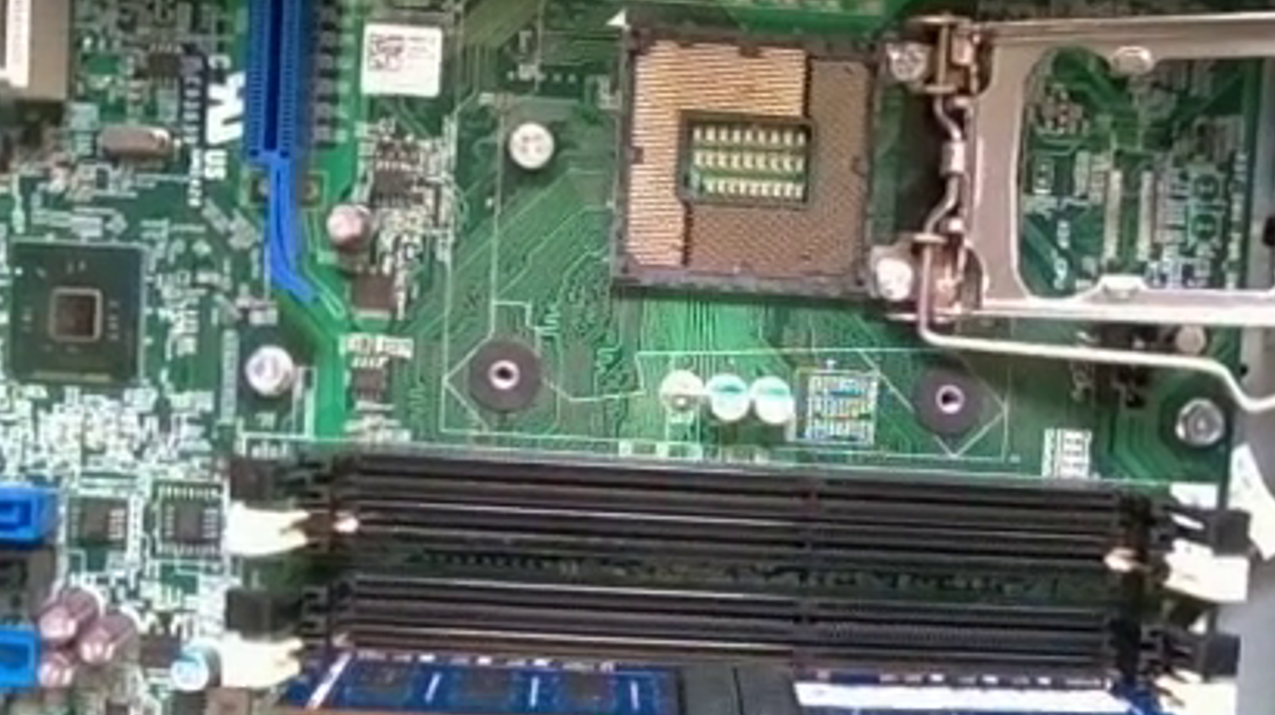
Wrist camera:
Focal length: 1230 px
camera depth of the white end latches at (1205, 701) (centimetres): 19.3
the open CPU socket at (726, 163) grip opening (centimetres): 3.9
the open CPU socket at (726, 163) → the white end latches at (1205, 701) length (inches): 4.5
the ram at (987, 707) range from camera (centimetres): 18.4
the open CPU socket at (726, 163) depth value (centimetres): 20.3
